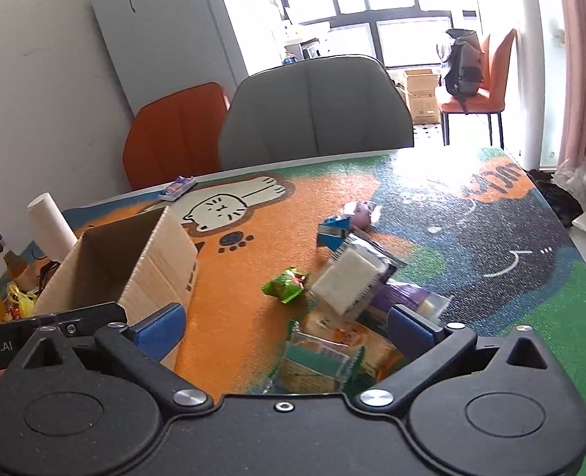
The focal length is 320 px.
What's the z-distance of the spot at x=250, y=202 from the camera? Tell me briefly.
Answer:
Estimated at 0.526 metres.
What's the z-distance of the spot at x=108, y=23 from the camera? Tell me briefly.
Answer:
Estimated at 0.843 metres.
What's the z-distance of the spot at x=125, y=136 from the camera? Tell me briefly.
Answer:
Estimated at 1.104 metres.
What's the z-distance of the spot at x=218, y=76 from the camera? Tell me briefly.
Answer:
Estimated at 0.956 metres.
